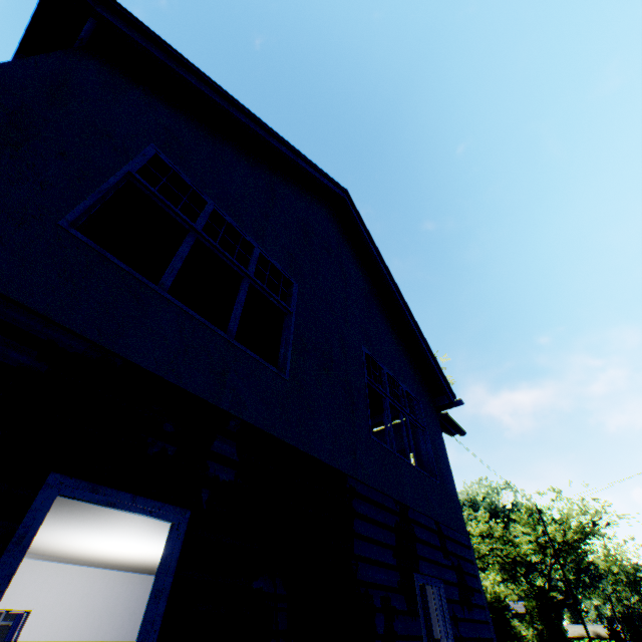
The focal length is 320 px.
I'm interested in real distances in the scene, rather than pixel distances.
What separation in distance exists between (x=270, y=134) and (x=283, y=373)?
4838 millimetres

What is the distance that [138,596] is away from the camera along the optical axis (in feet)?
33.0

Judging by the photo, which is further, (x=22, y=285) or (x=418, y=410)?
(x=418, y=410)

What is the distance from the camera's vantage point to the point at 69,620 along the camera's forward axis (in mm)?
8672

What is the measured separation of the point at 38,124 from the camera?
2961 millimetres

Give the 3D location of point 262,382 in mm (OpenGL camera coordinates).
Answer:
(-713, -750, -3902)

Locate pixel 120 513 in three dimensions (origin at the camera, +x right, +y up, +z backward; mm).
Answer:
(-3200, -3072, -5133)

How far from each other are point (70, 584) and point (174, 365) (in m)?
10.7

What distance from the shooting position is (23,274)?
92.4 inches

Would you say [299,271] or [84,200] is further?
[299,271]

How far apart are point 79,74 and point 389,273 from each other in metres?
7.60

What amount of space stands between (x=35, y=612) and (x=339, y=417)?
1024 cm

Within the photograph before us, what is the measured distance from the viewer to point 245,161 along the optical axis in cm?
618

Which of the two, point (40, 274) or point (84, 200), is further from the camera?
point (84, 200)

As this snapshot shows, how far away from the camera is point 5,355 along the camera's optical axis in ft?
6.78

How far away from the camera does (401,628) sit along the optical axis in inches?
159

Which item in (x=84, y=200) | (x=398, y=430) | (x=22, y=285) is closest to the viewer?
(x=22, y=285)

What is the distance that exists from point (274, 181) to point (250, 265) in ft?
10.1

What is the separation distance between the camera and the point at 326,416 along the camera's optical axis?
4691 millimetres

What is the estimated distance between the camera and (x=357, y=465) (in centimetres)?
480

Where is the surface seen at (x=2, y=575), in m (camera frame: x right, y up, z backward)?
(-1.65, -1.32, -1.67)

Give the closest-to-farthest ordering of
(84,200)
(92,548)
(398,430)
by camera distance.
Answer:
(84,200) → (92,548) → (398,430)

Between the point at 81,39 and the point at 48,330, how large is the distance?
3.80 m
